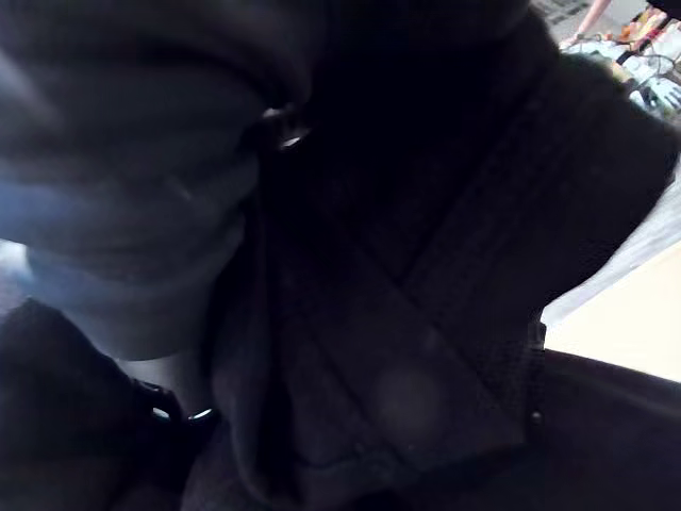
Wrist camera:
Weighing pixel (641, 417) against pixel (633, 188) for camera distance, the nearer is pixel (633, 188).
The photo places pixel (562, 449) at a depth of 3.5 inches.
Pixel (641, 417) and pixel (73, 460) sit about 6.1 inches from each other.
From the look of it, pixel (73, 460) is 3.1 inches from the camera.
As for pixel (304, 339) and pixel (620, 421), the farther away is pixel (620, 421).
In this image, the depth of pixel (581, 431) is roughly 3.6 inches.
